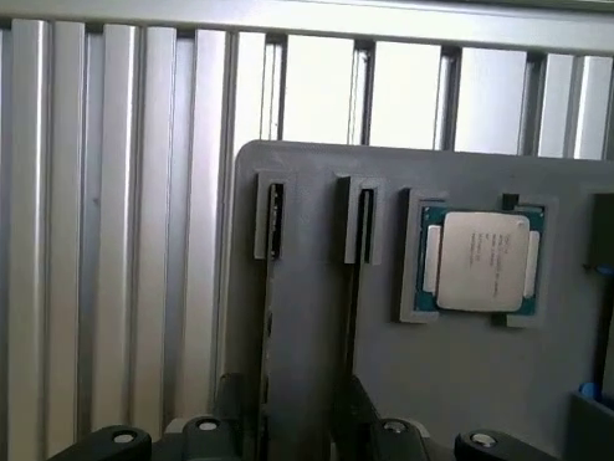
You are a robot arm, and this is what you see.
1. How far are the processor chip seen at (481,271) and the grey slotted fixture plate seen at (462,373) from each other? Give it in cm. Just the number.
5.0
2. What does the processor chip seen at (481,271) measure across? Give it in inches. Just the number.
1.5
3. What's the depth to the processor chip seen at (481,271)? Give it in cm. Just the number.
20.5
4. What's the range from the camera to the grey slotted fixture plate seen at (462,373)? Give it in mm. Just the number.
222
